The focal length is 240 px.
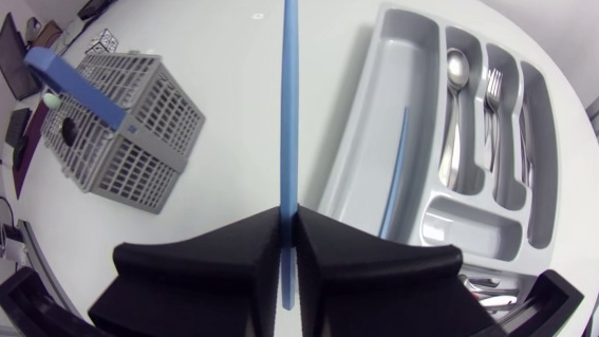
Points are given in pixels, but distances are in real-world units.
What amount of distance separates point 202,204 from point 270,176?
0.086 meters

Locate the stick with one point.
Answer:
[287, 96]

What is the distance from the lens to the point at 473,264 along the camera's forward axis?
0.165 meters

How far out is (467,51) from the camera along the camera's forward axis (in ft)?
0.803

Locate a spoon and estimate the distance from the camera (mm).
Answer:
(457, 71), 249 mm

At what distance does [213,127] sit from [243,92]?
61 mm

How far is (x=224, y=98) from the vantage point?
30.2cm

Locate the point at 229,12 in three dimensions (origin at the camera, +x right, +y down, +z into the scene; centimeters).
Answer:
(-13.3, -29.7, 37.5)

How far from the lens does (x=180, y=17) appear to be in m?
0.402

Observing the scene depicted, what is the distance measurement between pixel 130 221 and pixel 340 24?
424mm

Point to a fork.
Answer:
[495,87]

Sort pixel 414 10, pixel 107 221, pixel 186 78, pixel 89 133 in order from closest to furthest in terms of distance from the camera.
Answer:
pixel 89 133
pixel 414 10
pixel 107 221
pixel 186 78

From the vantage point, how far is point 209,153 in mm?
277

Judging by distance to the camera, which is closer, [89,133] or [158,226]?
[89,133]

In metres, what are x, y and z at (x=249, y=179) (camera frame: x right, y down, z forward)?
(-0.054, 0.012, 0.261)

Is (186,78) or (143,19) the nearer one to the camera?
(186,78)

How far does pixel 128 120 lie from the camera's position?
16.6 centimetres

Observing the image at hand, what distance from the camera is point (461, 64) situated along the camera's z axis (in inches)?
9.78

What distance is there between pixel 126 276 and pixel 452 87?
346 mm

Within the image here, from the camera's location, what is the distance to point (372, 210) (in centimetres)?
23.1
